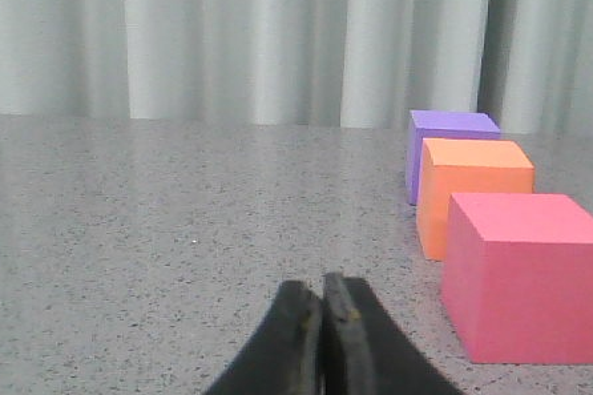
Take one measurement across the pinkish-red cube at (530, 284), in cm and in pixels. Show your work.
Real size ≈ 8.1 cm
Edges: (529, 362), (532, 194)
Apparent size = √((532 - 529)² + (362 - 194)²) = 168 px
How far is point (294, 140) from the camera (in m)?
0.653
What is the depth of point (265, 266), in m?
0.381
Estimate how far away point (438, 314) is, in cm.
33.5
